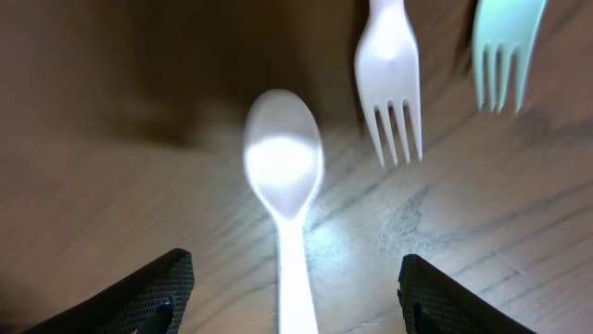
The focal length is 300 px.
Input: Distance the end effector must still advance to draw even with the white plastic utensil handle at pixel x=295, y=301? No need to be exact.
Output: 4 cm.
Input: Distance the end effector must still advance to draw even with the fork at pixel x=385, y=57? No need to be exact.
Output: 5 cm.
Input: Distance the end effector must still advance to draw even with the spoon? No need to be exact.
Output: 4 cm.
Input: Move the end effector until it points at the fork at pixel x=385, y=57 — how far in each direction, sideways and vertical? No need to be exact.
Output: 4 cm right and 6 cm up.
Input: Tell me the horizontal and vertical moves to align the end effector with the white plastic utensil handle at pixel x=295, y=301. No need to be exact.
Output: 0 cm right and 6 cm down.
